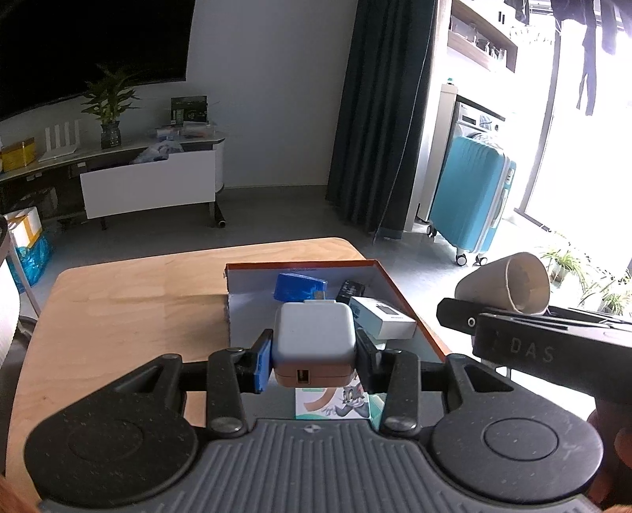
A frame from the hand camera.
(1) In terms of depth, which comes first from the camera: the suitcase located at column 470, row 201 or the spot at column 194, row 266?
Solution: spot at column 194, row 266
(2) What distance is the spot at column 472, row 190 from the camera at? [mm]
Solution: 1259
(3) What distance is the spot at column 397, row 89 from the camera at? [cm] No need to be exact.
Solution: 112
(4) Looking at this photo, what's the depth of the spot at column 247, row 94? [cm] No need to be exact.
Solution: 135
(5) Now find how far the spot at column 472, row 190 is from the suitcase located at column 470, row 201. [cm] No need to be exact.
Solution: 6
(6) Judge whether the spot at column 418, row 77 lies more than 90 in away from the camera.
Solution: No
